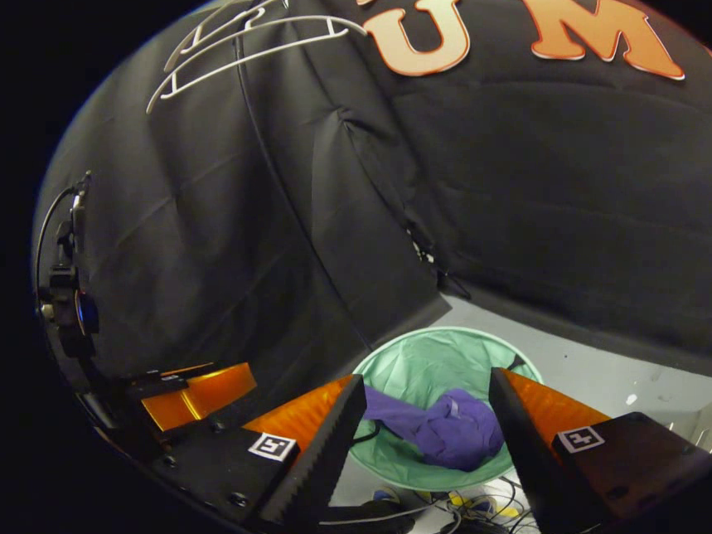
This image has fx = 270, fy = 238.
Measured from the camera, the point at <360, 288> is 102.9 centimetres away.
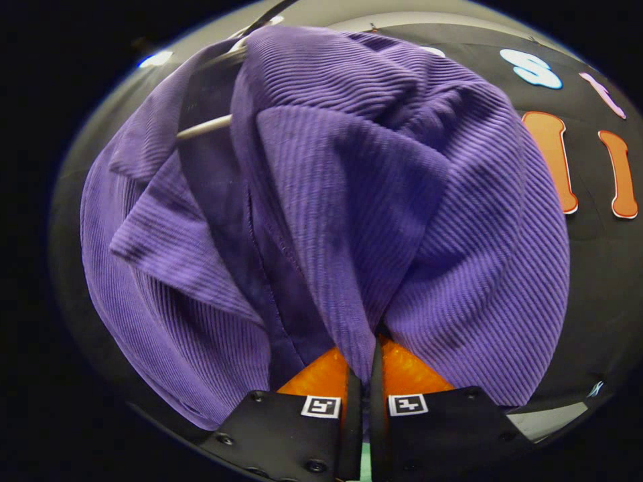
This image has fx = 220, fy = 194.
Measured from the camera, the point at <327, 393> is 7.2 centimetres away.
